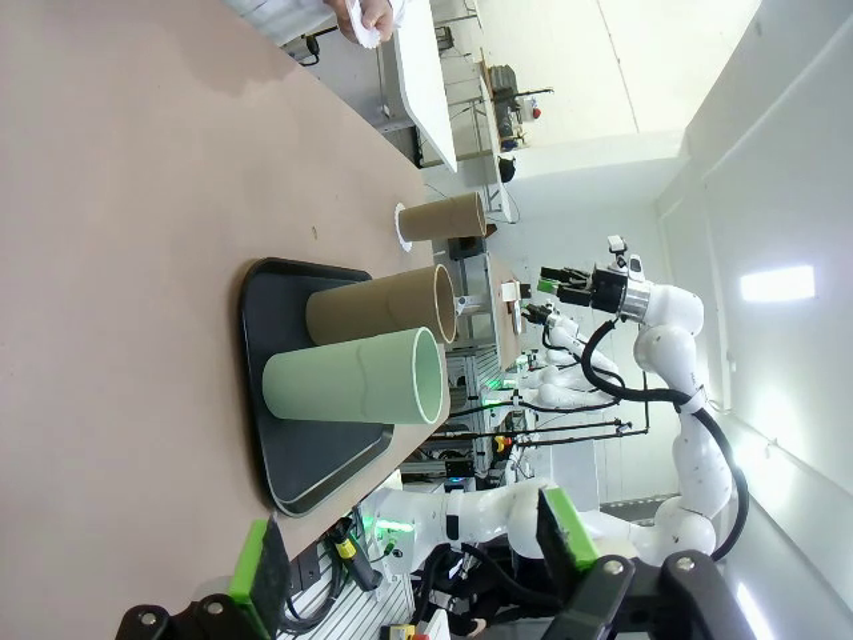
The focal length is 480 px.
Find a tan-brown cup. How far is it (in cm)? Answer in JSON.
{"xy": [416, 299], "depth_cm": 47.9}
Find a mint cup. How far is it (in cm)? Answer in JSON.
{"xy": [383, 379], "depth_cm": 38.6}
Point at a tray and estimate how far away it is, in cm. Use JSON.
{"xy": [307, 459], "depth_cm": 52.1}
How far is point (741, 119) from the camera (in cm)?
267.5
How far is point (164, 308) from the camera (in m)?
0.33
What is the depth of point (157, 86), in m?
0.32
